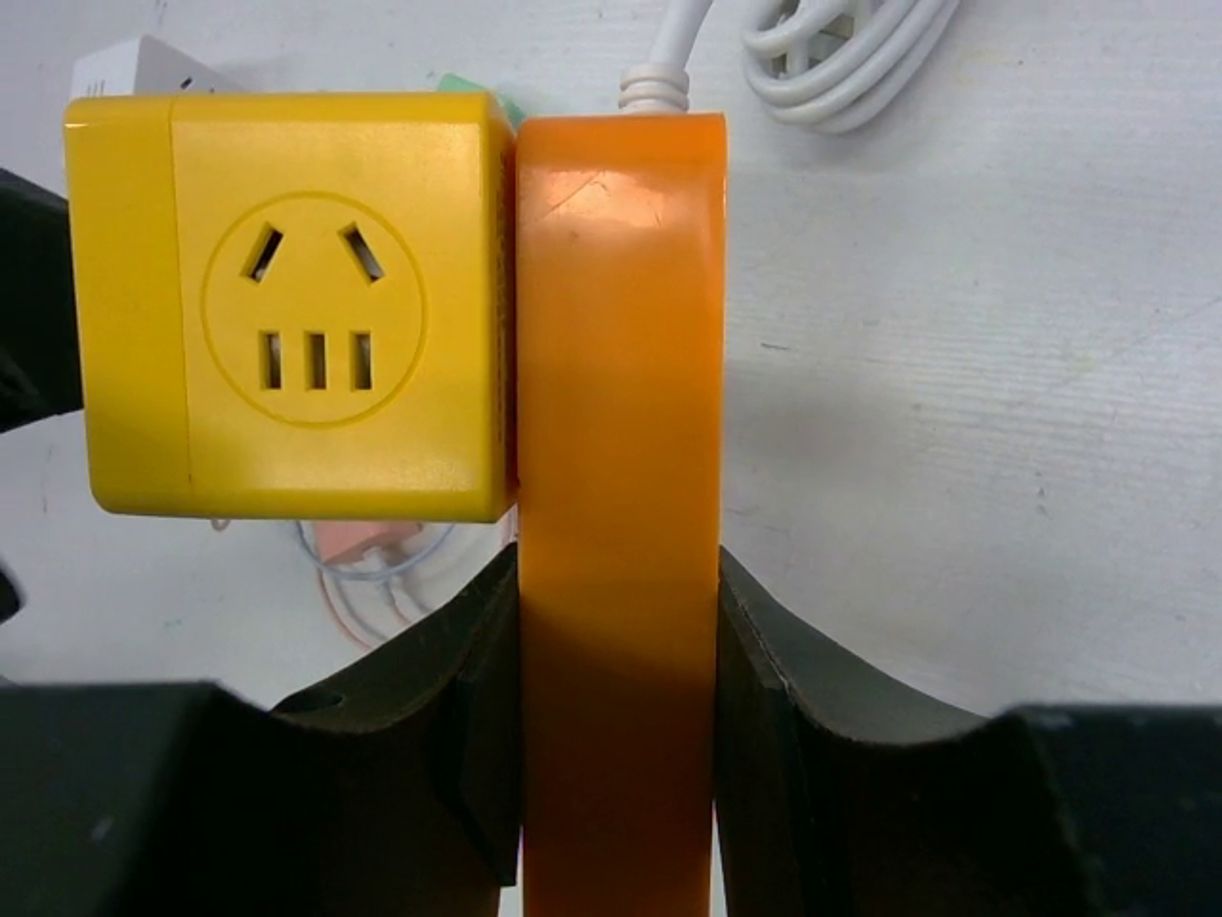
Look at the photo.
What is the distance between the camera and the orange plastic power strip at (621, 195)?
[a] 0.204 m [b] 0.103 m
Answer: b
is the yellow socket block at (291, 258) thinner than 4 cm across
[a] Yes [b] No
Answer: b
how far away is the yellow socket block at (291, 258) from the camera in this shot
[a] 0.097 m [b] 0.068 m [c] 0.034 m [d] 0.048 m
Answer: a
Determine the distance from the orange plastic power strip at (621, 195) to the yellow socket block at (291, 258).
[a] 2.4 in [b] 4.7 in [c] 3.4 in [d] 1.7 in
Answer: d
